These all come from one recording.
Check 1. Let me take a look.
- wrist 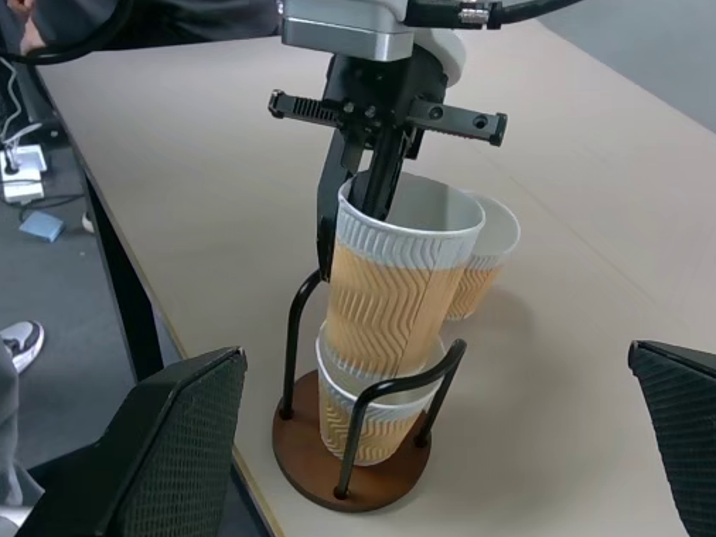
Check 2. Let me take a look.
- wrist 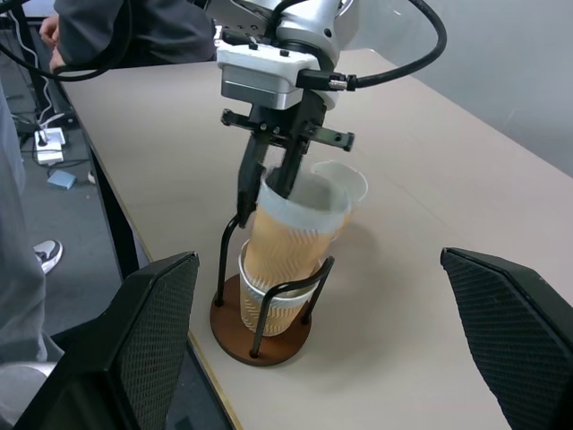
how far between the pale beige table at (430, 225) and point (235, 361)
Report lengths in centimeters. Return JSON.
{"estimate_cm": 32.5}
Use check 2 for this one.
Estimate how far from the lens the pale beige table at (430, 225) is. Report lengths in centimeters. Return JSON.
{"estimate_cm": 48.8}
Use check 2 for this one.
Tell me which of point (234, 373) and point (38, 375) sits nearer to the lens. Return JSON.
{"estimate": "point (234, 373)"}
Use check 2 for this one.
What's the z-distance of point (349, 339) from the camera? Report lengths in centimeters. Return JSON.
{"estimate_cm": 34.9}
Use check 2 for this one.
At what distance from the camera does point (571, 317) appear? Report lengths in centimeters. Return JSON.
{"estimate_cm": 6.5}
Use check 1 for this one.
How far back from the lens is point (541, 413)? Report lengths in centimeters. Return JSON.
{"estimate_cm": 37.6}
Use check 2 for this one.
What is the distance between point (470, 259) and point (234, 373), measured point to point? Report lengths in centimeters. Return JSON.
{"estimate_cm": 26.8}
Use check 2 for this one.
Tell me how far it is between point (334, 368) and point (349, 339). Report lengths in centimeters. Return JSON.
{"estimate_cm": 3.5}
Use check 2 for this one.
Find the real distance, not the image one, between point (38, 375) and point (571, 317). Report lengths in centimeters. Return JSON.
{"estimate_cm": 47.1}
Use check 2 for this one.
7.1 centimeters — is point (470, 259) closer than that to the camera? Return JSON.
{"estimate": false}
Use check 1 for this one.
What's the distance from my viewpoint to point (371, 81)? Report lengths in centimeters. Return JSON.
{"estimate_cm": 24.7}
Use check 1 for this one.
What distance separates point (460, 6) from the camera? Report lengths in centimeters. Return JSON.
{"estimate_cm": 18.5}
